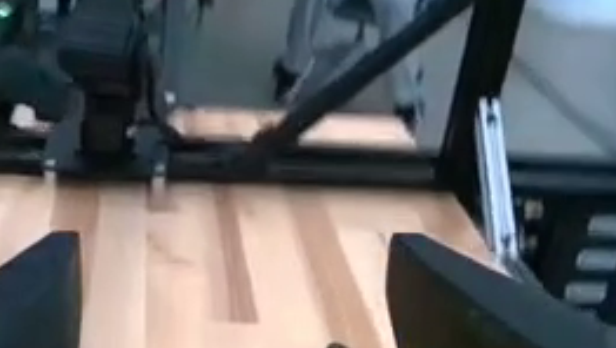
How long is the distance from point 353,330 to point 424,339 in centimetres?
52.5

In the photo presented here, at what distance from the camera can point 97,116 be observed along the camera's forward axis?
73.3cm

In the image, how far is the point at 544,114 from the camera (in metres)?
3.238

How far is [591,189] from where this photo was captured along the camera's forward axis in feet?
2.814

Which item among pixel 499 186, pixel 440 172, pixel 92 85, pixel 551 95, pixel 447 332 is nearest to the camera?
pixel 447 332

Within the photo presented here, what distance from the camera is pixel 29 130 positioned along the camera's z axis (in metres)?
0.789

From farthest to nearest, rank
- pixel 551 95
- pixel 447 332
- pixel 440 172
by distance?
pixel 551 95 > pixel 440 172 > pixel 447 332

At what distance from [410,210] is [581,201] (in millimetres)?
190

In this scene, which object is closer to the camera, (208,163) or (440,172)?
(208,163)

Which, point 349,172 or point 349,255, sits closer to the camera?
point 349,255

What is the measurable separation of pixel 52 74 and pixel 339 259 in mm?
360

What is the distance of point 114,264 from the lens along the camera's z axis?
63.4cm

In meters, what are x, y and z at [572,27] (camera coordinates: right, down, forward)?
(1.421, -0.812, 4.451)

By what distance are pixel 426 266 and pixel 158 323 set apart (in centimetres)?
50.6

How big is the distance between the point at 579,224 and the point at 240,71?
224.6 centimetres

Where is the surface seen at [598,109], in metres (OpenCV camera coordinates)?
(1.173, -0.272, 3.384)

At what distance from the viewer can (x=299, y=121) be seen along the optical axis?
2.560 ft

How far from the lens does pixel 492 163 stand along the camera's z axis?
780 mm

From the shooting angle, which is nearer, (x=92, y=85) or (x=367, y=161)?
(x=92, y=85)

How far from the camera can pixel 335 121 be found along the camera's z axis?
95.6 cm

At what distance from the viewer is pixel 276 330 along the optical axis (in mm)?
597

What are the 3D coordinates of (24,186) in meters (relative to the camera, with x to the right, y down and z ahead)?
(-0.278, 0.014, 0.717)

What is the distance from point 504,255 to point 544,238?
0.147 meters
